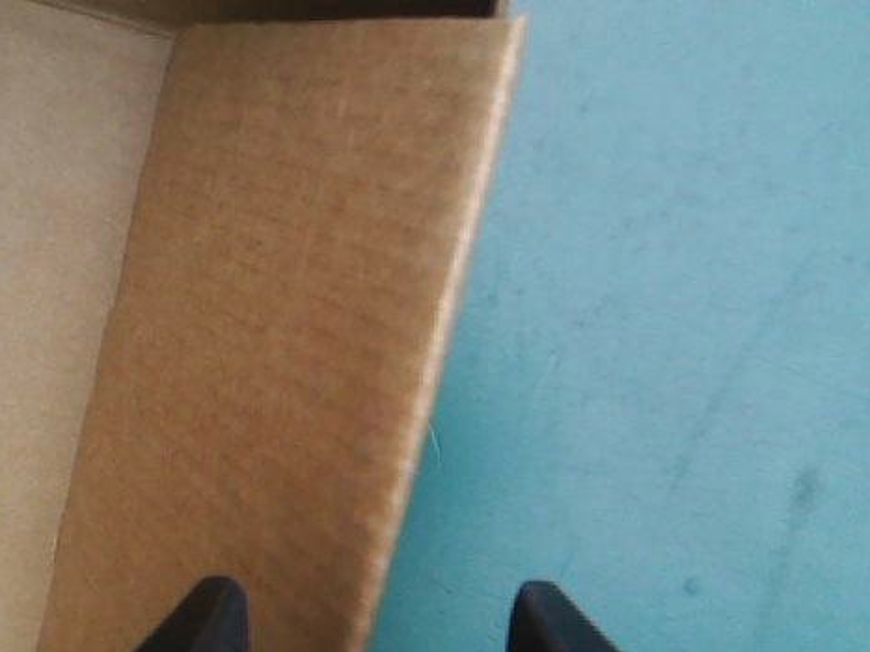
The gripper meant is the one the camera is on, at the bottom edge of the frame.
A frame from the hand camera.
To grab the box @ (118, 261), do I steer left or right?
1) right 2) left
2)
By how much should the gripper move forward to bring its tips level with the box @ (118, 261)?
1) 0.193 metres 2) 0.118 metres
2)
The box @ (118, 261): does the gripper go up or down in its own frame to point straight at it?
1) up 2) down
1)
